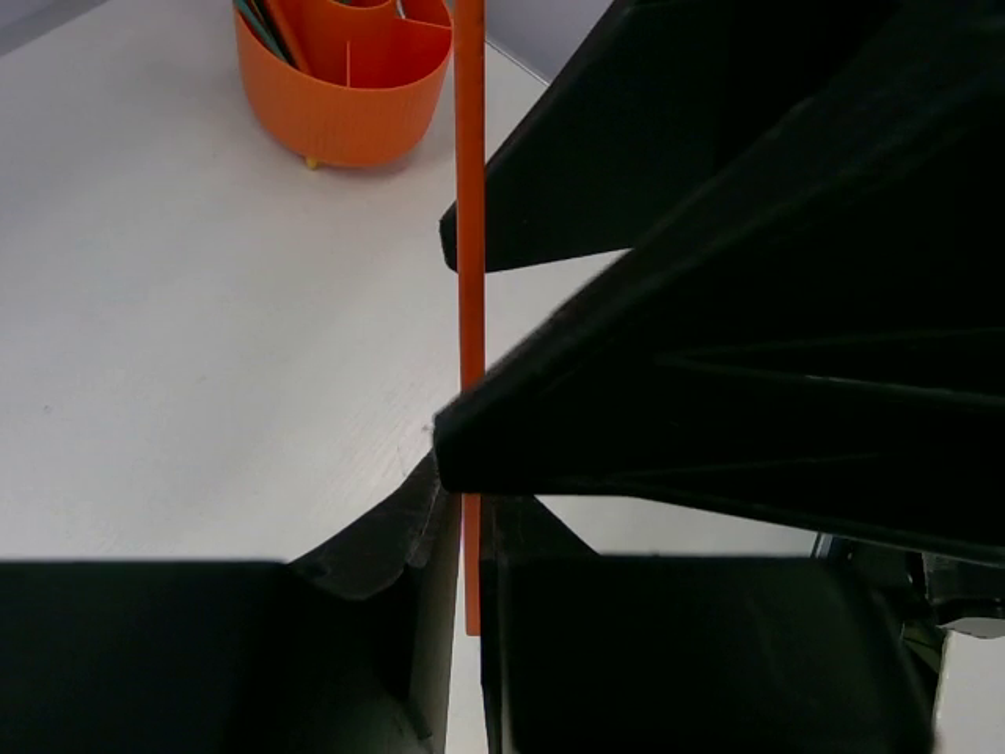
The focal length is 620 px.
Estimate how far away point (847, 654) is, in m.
0.031
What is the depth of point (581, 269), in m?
0.507
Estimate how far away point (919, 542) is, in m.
0.075
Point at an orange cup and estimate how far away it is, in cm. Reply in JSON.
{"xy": [361, 110], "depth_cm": 41.8}
